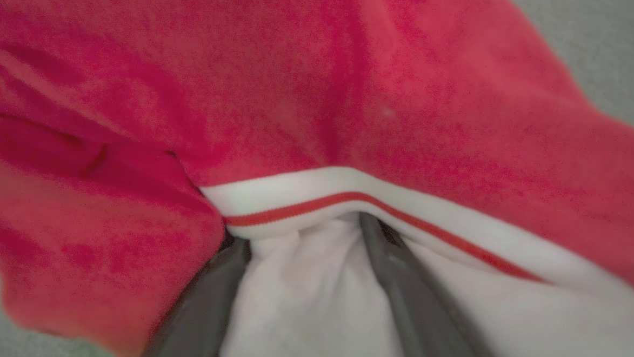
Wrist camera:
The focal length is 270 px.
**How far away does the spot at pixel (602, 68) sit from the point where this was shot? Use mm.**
Approx. 114mm

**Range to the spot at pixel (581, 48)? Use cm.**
Approx. 12cm

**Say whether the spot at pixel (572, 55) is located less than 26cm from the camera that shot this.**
Yes

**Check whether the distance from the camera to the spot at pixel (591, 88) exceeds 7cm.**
Yes

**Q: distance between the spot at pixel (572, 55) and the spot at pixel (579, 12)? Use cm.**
Approx. 3cm

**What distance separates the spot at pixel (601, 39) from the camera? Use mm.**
Approx. 117mm

